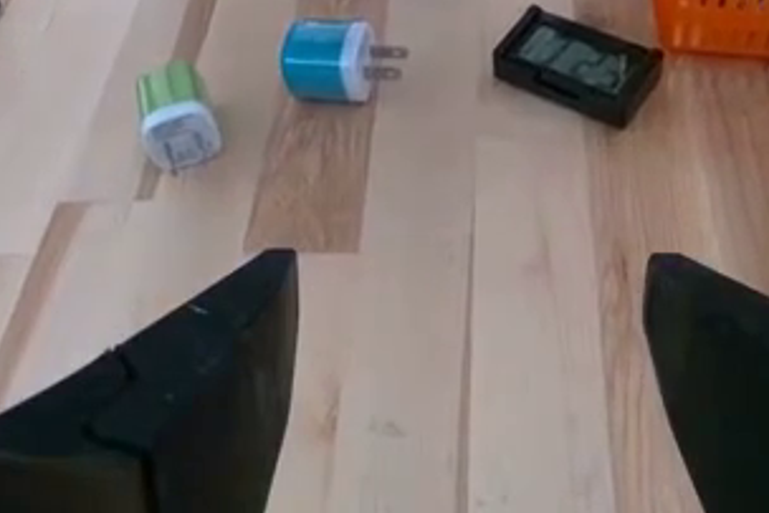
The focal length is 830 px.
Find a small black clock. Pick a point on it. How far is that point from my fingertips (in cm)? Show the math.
Where the fingertips would meet: at (477, 285), depth ≈ 10.9 cm
Small black clock: at (572, 64), depth ≈ 34.2 cm
Forward = object depth - fingertip depth = 34.2 - 10.9 = 23.3 cm
Right of the fingertips ≈ 6.2 cm
Down from the fingertips ≈ -5.2 cm
Distance = √(forward² + right² + down²) = √(23.3² + 6.2² + (-5.2)²) = 24.7 cm
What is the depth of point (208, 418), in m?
0.072
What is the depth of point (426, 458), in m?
0.259
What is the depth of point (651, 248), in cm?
29.5
